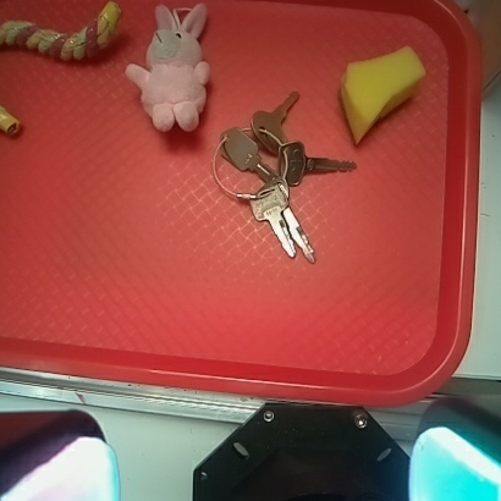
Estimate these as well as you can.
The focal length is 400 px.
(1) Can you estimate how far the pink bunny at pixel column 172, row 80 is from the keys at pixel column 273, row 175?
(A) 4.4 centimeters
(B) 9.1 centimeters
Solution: B
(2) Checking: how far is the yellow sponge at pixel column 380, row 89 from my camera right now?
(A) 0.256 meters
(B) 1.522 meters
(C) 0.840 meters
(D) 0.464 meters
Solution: A
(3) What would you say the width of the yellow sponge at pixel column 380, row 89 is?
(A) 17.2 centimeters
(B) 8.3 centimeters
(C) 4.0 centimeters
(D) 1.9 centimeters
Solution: C
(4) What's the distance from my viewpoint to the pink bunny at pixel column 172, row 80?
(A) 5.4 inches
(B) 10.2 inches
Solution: B
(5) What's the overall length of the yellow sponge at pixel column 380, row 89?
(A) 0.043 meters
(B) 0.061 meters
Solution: B
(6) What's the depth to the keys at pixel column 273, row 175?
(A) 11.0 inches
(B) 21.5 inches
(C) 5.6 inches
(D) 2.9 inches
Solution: A
